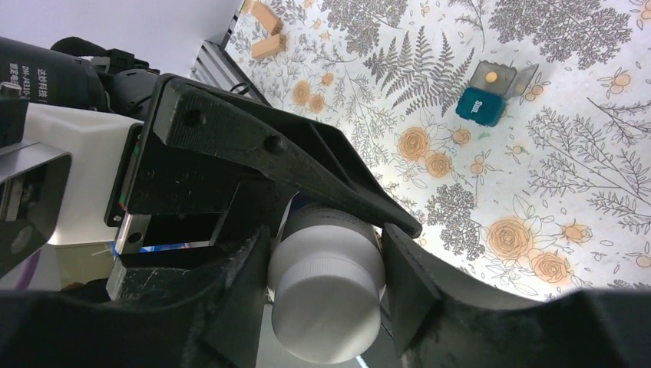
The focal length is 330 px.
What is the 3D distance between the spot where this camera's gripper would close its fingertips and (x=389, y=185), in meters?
0.28

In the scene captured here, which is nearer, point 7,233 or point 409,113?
point 7,233

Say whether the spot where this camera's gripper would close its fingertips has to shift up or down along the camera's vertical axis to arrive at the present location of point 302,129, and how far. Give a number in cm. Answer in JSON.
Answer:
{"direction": "up", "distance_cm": 4.8}

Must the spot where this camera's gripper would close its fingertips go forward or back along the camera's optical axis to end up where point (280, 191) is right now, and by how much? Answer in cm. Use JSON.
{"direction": "forward", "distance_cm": 4.1}

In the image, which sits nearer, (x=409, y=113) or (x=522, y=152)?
(x=522, y=152)

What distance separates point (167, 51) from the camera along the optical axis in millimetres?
703

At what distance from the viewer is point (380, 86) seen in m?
0.43

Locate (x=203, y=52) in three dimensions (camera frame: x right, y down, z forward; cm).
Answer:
(-27.6, -29.8, 72.6)

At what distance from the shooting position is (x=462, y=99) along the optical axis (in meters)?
0.34

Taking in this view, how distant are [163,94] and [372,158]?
332mm

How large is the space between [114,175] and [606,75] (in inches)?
14.53

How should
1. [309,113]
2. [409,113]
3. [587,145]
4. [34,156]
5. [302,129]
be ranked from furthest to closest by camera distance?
1. [309,113]
2. [409,113]
3. [587,145]
4. [302,129]
5. [34,156]

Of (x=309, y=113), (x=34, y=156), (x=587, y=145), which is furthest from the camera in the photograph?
(x=309, y=113)

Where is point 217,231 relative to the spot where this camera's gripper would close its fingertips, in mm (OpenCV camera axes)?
(-58, 5, 26)

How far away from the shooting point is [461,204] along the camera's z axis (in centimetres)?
35.8

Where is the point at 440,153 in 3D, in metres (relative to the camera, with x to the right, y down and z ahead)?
(0.126, -0.039, 0.375)

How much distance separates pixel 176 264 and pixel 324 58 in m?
0.42

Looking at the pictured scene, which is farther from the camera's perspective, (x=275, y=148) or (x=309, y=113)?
(x=309, y=113)

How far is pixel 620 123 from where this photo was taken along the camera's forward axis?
274 millimetres

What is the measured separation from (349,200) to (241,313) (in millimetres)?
75

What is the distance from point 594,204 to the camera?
28.4 centimetres

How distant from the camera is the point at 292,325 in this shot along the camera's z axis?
11.6 centimetres

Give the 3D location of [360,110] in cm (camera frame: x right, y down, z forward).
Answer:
(4.3, -10.5, 44.9)

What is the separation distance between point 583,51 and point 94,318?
38.4 cm

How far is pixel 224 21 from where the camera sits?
27.94 inches

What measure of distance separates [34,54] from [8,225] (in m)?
0.10

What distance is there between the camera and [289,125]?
0.17 metres
